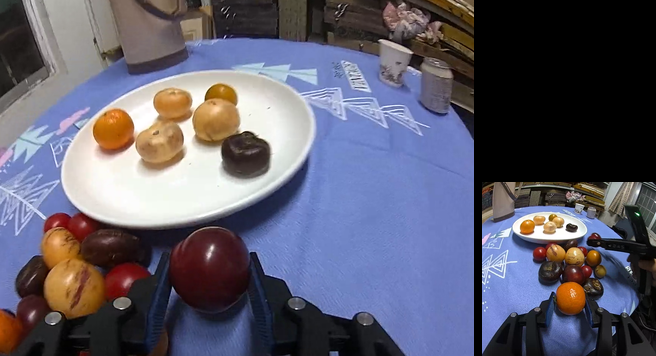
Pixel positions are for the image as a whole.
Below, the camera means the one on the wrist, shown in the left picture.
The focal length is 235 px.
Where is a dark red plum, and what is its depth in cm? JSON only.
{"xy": [209, 268], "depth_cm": 9.5}
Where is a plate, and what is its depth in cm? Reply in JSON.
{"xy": [288, 164], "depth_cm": 16.3}
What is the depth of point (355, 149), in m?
0.20
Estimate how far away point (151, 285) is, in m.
0.09
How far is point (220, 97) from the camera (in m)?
0.23
